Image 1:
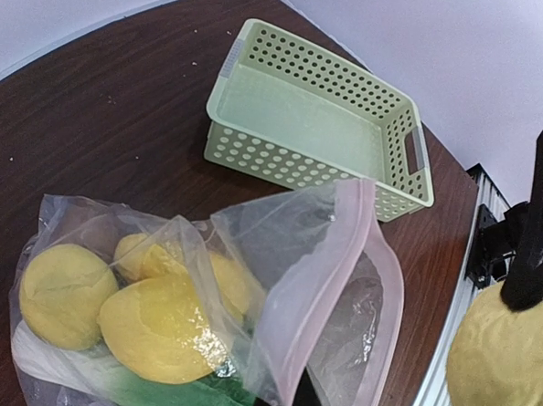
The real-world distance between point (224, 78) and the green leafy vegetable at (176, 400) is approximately 30 cm.
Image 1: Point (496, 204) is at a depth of 60 cm.
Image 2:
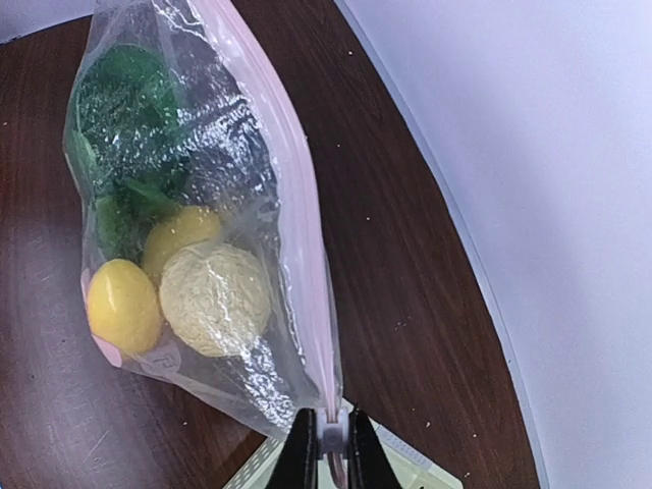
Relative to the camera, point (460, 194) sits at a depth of 50 cm.
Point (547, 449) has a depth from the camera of 42 cm.
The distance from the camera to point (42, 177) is 32 cm.
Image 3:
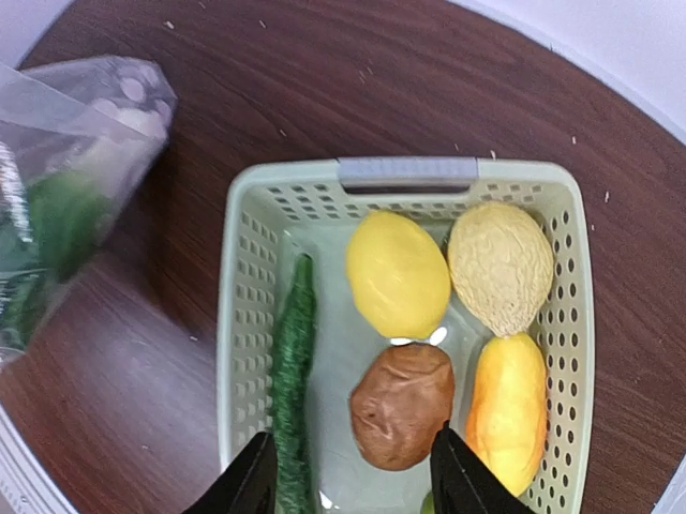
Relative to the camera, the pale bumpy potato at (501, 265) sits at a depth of 19 cm.
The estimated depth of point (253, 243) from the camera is 23 cm.
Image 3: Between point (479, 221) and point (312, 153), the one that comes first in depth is point (479, 221).
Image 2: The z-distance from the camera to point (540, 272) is 40 cm.
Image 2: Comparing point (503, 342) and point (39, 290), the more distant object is point (503, 342).
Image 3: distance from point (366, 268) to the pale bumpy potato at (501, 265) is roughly 8 cm
